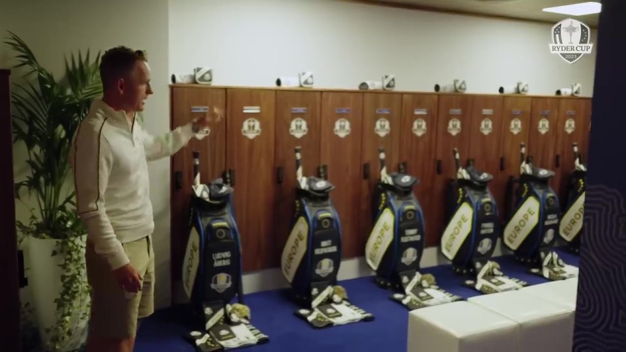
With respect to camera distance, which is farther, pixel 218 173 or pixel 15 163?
pixel 218 173

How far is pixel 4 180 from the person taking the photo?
2205mm

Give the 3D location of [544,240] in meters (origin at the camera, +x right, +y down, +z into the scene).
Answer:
(2.17, 0.60, 5.55)

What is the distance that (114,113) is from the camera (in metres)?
2.30

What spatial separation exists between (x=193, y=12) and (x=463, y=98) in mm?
2594

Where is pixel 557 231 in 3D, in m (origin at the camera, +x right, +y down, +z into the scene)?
(2.37, 0.54, 5.77)

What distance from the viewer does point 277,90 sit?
4461 millimetres

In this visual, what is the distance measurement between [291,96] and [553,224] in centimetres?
285

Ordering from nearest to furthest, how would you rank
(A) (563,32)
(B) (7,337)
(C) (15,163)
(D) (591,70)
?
(B) (7,337) < (C) (15,163) < (A) (563,32) < (D) (591,70)

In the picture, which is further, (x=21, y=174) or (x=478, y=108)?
(x=478, y=108)

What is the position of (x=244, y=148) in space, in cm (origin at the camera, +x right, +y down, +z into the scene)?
(-50, -20, 439)

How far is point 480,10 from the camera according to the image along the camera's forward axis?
5.56 meters

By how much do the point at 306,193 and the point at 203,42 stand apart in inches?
52.9

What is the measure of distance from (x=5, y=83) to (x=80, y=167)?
44cm

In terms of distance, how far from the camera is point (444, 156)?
17.8 ft

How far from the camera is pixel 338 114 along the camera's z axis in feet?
15.6

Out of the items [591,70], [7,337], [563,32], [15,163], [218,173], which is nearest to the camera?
[7,337]

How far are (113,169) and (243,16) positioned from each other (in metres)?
2.52

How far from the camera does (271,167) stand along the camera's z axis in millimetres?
4527

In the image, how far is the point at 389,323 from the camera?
4.11m

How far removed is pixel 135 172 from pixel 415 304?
8.94ft

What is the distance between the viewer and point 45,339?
134 inches

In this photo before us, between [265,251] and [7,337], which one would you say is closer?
[7,337]
